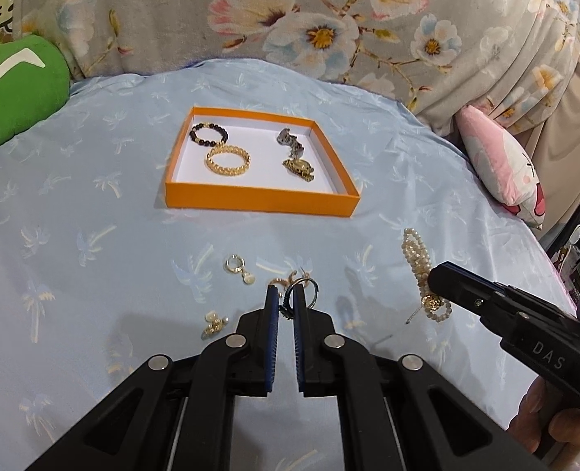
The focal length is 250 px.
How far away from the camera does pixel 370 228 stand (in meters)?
0.291

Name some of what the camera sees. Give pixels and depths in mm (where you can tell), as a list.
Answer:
- blue bed sheet [79, 206]: 199 mm
- orange tray [260, 202]: 251 mm
- dark hoop ring [304, 290]

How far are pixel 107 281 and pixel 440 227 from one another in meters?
0.420

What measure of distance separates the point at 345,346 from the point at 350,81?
68.1 cm

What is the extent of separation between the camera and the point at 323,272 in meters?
0.232

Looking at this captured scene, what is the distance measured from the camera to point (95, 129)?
0.952 ft

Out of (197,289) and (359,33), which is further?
(359,33)

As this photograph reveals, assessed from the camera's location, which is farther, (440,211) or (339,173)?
(440,211)

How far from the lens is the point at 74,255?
0.542ft

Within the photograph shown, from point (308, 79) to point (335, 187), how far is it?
0.347m

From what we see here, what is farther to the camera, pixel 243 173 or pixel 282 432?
pixel 243 173

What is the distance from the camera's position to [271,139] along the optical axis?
379 millimetres

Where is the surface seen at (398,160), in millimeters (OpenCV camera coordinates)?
(208, -141, 434)

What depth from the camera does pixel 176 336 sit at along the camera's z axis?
0.157m

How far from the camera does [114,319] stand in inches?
5.79

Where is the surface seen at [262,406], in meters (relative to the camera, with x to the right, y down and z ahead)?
(-0.018, 0.115, 0.140)

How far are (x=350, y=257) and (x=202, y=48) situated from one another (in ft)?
1.782

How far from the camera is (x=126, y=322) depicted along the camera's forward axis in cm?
15.0
